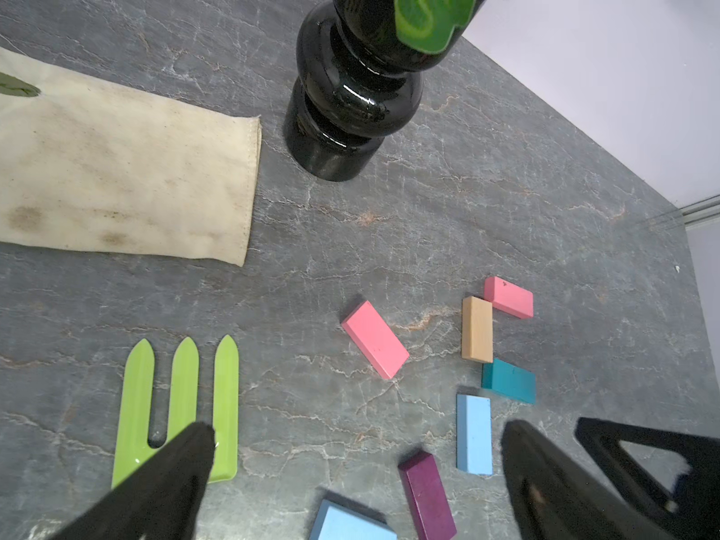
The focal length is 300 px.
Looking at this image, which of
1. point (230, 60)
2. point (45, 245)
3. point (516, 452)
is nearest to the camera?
point (516, 452)

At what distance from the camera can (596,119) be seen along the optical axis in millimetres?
546

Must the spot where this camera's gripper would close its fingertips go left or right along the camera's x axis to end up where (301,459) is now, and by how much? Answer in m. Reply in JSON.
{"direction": "left", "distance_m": 0.041}

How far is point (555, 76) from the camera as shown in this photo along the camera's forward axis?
49.8cm

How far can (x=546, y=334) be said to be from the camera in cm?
38.1

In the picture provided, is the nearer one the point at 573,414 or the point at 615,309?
the point at 573,414

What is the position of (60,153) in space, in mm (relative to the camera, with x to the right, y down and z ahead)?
(-206, -75, 199)

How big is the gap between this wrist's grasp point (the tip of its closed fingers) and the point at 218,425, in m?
0.153

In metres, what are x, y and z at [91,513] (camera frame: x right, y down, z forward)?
(-0.055, 0.047, 0.061)

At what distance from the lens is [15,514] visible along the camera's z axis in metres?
0.160

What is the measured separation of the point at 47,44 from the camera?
0.221 m

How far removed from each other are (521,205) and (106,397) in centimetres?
47.7

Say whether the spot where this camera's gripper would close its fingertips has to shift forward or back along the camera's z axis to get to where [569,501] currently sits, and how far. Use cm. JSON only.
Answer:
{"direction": "back", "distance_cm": 2.9}

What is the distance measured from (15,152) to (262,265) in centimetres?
16.9

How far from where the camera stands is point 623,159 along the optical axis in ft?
1.973

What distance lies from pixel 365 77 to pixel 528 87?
447 millimetres

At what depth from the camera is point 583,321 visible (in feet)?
1.374

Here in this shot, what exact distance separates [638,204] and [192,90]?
750mm

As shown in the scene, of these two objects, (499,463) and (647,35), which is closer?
(499,463)

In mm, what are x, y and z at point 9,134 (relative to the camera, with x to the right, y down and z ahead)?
(-230, -83, 189)

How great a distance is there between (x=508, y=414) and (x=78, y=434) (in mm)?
359

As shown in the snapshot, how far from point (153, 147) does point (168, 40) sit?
0.108 meters

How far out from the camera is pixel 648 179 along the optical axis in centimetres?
63.4

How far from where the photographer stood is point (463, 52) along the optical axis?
461 millimetres

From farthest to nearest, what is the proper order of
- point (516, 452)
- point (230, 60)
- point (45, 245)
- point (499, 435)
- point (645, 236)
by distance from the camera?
point (645, 236) → point (499, 435) → point (230, 60) → point (45, 245) → point (516, 452)

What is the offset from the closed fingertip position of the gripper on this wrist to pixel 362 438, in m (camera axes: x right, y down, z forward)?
(0.005, 0.081, 0.156)

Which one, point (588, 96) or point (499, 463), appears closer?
point (499, 463)
